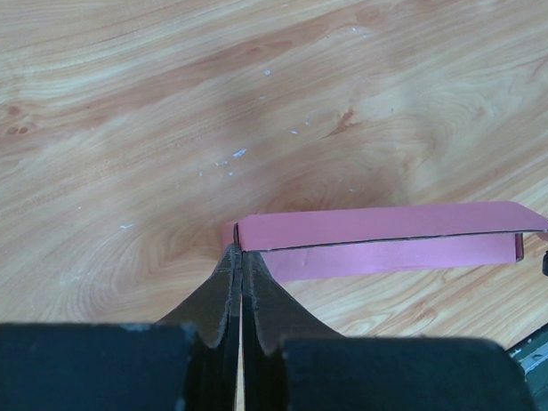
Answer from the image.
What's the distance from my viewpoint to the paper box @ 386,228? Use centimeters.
approximately 15.6 cm
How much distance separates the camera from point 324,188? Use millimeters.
approximately 250 mm
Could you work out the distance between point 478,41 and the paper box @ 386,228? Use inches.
approximately 8.4 in
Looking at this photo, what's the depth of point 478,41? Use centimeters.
approximately 29.1 cm
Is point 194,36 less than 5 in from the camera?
no
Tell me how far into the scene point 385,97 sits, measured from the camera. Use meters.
approximately 0.266 m
